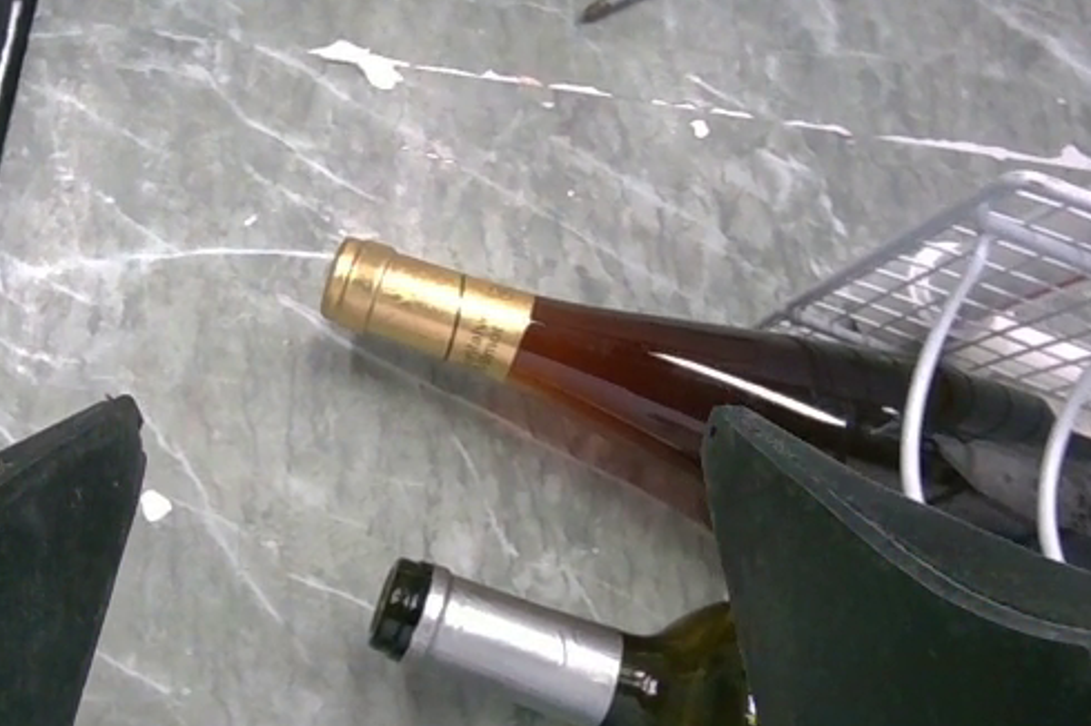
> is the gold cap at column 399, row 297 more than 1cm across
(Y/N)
Y
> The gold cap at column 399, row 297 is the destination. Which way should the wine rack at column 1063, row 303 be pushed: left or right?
left
